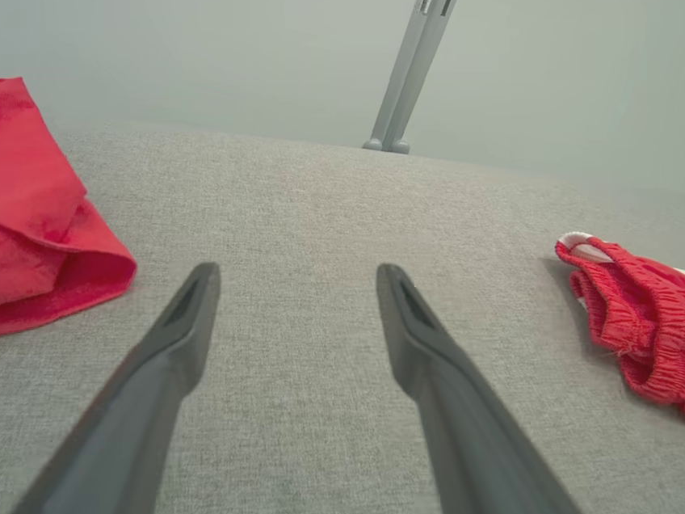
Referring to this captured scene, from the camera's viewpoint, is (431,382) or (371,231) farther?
(371,231)

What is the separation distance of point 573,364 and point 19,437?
279 mm

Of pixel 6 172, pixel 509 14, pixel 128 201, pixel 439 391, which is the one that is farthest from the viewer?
pixel 509 14

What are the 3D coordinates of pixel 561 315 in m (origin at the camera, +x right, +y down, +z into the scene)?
(0.142, 0.038, 0.275)

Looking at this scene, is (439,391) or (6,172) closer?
(439,391)

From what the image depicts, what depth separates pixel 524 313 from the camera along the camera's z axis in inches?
10.40

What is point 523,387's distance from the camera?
0.220m

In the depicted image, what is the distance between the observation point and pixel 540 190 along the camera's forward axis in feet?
1.399

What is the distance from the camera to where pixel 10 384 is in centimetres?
14.2

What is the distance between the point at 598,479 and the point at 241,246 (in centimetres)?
21.6

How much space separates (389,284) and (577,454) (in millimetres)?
166

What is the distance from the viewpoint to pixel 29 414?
137 millimetres

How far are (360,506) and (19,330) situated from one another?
16.6cm

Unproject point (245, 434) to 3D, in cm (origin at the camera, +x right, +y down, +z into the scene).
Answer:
(-4.0, 7.4, 15.8)

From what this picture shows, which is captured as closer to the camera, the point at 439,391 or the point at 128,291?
the point at 439,391

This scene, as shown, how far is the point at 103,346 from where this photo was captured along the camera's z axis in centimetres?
16.5

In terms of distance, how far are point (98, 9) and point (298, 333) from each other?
569mm

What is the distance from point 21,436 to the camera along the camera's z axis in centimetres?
13.1

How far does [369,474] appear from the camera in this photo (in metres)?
0.164

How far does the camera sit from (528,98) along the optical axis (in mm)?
838

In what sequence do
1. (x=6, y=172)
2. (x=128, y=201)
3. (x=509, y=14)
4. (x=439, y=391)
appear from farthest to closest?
1. (x=509, y=14)
2. (x=128, y=201)
3. (x=6, y=172)
4. (x=439, y=391)

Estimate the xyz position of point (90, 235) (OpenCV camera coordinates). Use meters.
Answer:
(-0.124, -0.011, 0.178)

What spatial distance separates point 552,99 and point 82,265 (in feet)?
3.088
